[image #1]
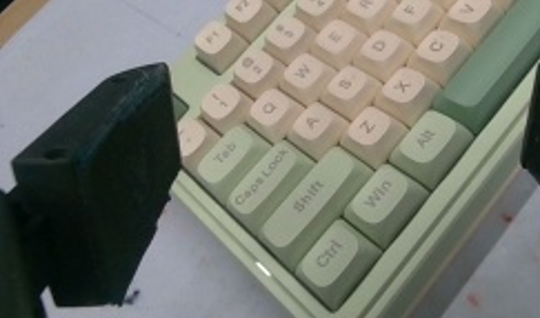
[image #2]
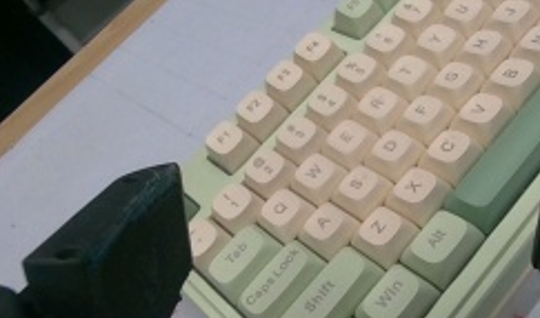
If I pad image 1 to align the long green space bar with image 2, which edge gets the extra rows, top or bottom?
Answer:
top
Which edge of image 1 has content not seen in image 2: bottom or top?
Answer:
bottom
